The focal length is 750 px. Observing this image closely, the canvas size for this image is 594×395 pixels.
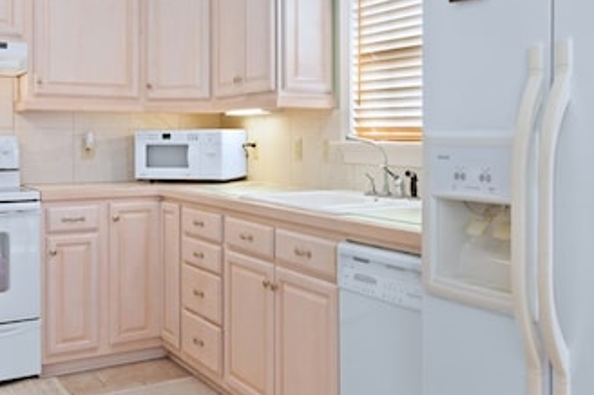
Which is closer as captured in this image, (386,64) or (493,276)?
(493,276)

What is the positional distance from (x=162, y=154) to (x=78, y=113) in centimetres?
59

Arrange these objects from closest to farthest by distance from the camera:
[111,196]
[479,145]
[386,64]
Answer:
[479,145] < [386,64] < [111,196]

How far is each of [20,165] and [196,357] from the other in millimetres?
1586

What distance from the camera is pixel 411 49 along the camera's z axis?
3234 millimetres

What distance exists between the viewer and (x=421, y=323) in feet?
6.92

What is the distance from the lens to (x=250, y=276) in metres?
3.10

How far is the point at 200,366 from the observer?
12.2 ft

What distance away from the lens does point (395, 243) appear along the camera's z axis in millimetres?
2211

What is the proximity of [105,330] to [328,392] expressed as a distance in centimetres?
185

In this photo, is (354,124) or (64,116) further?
(64,116)

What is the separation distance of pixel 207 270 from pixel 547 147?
7.77 ft

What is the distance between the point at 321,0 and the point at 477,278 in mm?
2284

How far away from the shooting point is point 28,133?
4.43 metres

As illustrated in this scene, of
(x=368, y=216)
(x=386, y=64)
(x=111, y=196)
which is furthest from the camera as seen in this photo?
(x=111, y=196)

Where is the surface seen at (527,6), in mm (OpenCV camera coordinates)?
(480, -397, 1506)

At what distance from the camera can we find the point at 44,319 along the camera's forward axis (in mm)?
3950

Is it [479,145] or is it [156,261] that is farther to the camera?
[156,261]

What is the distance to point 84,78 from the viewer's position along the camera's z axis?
13.9 feet

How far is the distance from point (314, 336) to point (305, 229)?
1.21ft

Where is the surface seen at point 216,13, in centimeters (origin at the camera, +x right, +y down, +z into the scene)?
(-45, -103, 421)

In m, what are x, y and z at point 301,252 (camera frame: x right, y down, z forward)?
(0.02, 0.19, 2.71)

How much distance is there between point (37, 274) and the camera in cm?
390
